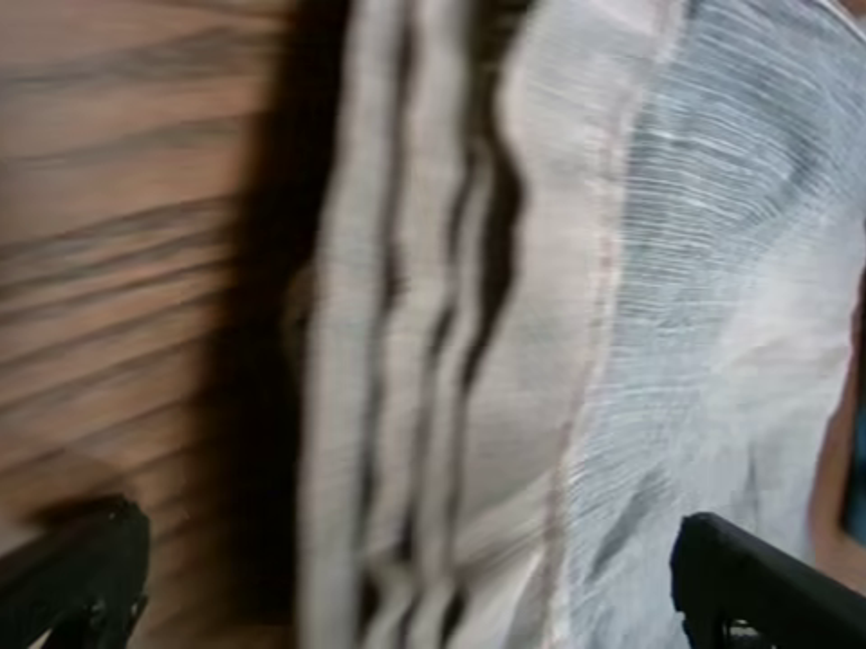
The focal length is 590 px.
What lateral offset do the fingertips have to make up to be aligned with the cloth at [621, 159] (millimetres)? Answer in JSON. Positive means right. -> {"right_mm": 36}
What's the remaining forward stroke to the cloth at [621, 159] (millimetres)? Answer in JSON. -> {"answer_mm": 30}
